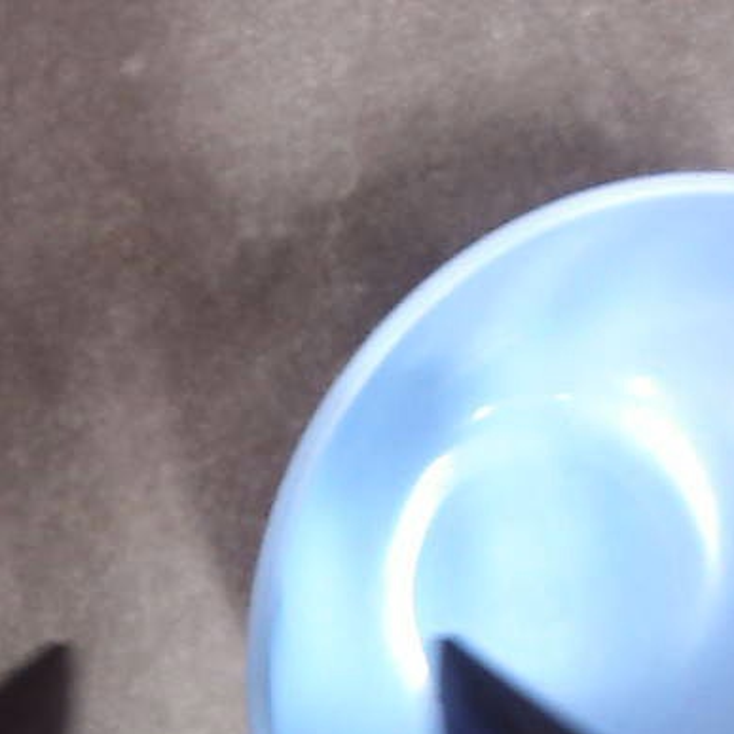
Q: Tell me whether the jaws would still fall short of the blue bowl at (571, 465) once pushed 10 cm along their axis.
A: No
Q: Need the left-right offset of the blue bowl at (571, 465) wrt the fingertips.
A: Right: 0.06 m
